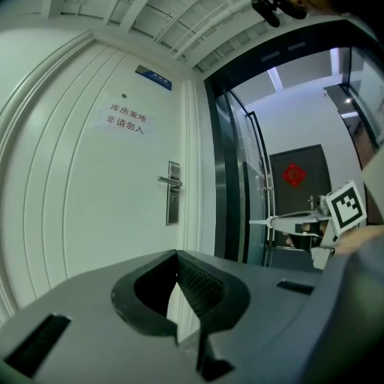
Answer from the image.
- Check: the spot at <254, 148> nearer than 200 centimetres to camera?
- Yep.
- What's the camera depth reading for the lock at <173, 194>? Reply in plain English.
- Around 58.1 centimetres.
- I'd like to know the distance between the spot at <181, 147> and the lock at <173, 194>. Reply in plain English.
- I'd say 30.9 centimetres.
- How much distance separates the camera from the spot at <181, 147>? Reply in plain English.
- It's 67.5 centimetres away.
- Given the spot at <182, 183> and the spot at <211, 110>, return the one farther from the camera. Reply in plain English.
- It would be the spot at <211, 110>.
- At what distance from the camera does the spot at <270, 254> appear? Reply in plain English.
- Looks like 122.3 centimetres.
